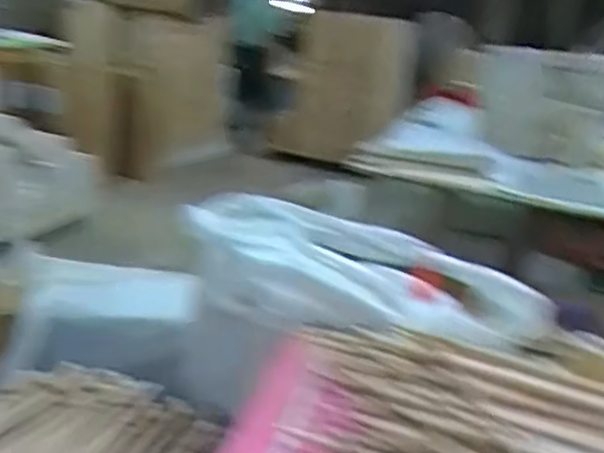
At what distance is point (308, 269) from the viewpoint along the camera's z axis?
3.288ft

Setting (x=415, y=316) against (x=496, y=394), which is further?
(x=415, y=316)

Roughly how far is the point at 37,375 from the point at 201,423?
0.330m

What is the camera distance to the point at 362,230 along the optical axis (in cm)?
102.0

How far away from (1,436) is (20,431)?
0.026m

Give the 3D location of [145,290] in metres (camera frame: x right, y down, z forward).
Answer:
(-0.355, 0.146, 1.422)

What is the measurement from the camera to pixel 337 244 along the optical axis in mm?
1045

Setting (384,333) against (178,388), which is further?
(178,388)

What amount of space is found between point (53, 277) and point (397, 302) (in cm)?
81.6

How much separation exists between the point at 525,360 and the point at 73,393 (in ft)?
2.461

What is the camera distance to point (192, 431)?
103.0 centimetres

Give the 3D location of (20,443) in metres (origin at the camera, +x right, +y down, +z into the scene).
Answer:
(-0.423, 0.325, 0.951)

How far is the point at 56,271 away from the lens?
1393 millimetres

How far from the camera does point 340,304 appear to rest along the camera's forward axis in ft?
3.229

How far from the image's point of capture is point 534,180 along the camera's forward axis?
5.873ft

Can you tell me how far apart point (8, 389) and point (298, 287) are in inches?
21.66

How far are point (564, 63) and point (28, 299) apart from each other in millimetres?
2112

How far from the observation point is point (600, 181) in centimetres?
198.2

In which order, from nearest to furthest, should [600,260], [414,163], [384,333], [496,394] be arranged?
[496,394]
[384,333]
[414,163]
[600,260]

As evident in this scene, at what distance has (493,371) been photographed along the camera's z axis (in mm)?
715

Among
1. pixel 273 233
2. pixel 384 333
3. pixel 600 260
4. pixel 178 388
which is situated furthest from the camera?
pixel 600 260

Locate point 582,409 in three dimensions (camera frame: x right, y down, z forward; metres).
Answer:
(0.308, 0.201, 0.683)

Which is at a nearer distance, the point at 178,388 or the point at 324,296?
the point at 324,296
